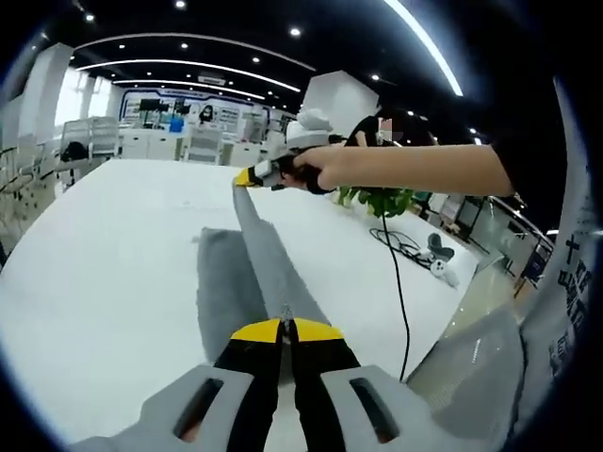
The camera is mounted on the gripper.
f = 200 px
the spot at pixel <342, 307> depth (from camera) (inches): 13.4
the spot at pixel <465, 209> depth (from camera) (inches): 178.5
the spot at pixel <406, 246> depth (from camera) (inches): 29.8
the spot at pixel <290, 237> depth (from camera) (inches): 20.8
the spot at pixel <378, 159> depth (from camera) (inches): 8.7
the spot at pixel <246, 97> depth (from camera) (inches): 209.4
